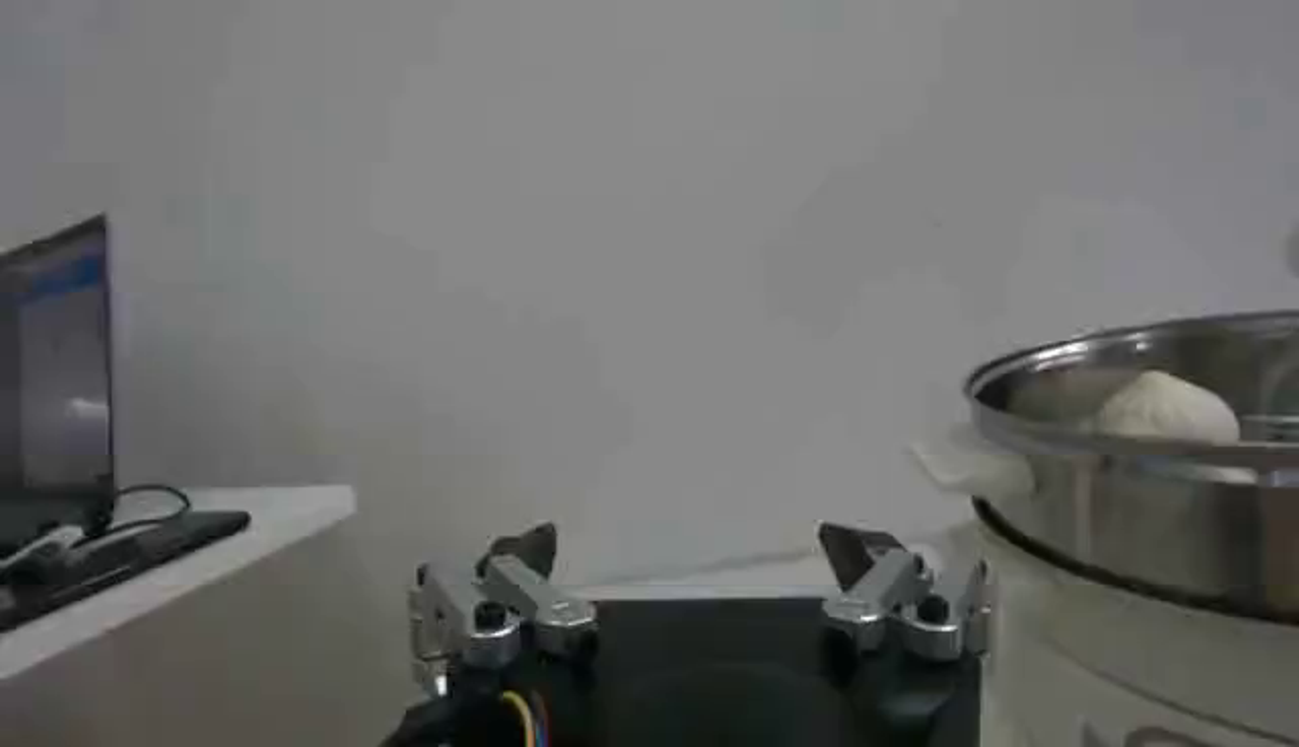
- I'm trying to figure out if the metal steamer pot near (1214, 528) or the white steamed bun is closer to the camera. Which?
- The metal steamer pot.
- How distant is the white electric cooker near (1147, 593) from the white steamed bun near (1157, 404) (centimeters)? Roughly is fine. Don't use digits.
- Eighteen centimetres.
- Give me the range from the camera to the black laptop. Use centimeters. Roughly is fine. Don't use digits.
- Sixty-five centimetres.
